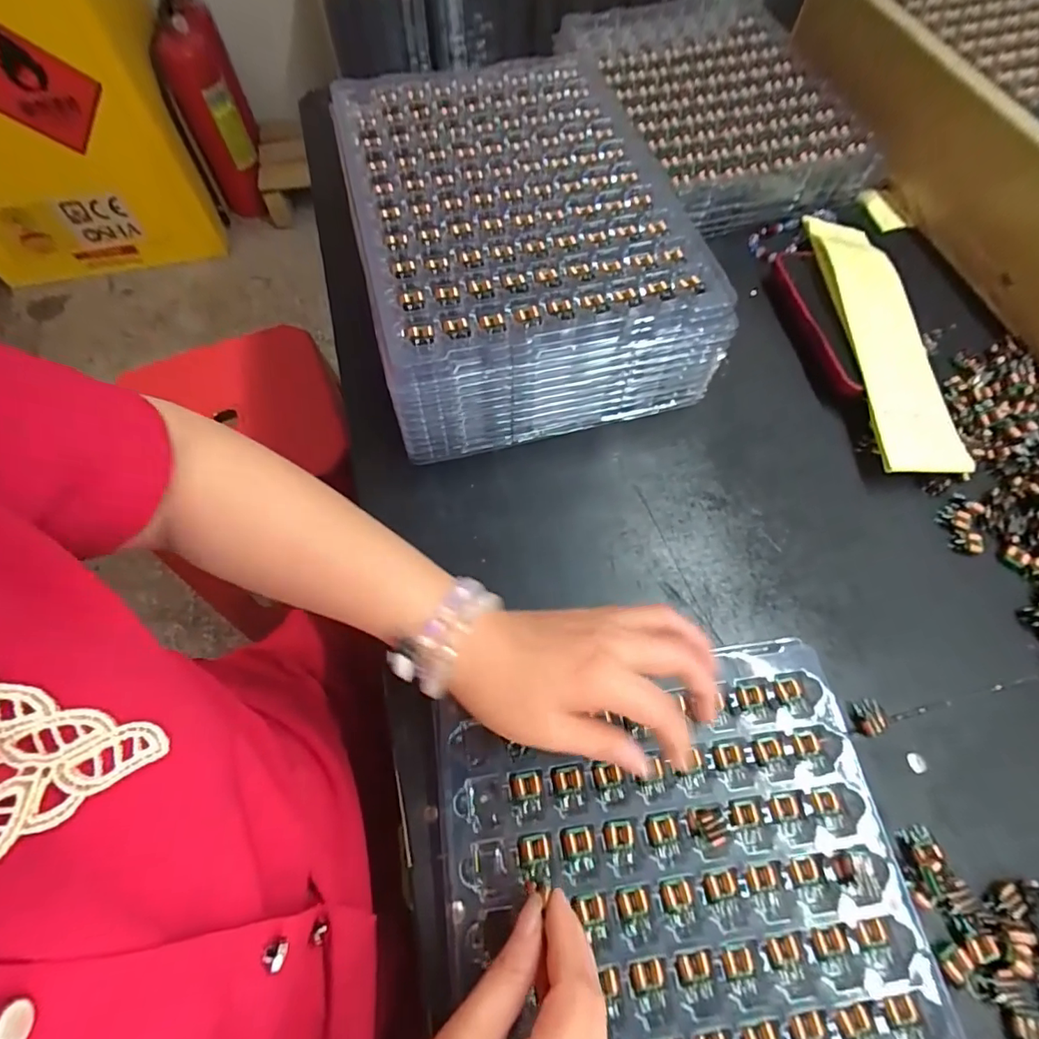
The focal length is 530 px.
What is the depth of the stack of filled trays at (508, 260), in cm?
45.0
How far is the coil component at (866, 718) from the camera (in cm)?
32.6
